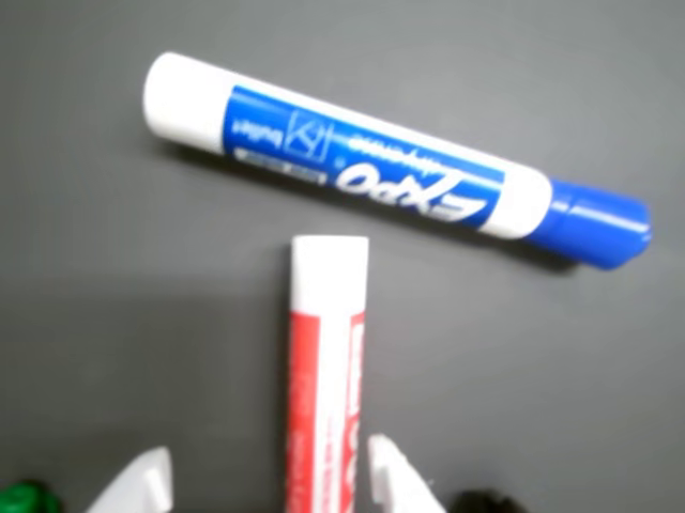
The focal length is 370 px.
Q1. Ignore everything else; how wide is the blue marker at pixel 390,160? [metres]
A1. 0.019 metres

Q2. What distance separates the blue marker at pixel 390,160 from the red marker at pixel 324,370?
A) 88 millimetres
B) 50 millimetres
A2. B

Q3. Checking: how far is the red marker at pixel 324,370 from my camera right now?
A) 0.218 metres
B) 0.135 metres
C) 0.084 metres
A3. C

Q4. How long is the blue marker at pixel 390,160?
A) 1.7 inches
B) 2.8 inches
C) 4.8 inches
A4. C

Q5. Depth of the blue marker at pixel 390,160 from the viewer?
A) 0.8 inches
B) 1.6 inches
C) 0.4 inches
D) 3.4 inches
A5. D

